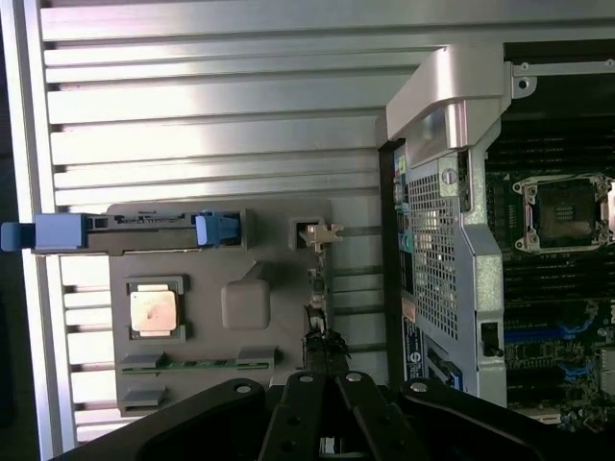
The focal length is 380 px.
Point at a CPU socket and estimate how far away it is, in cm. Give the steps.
Location: (564, 206)
Opposite edges: (562, 175), (565, 251)
Size in pixels = √((565 - 562)² + (251 - 175)²) = 76 px
Actual size ≈ 7.5 cm
Depth = focal length · actual size / size in pixels = 380 · 7.5 / 76 = 37.5 cm
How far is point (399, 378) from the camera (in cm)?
37.0
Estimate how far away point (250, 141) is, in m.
0.373
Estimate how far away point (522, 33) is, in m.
0.372
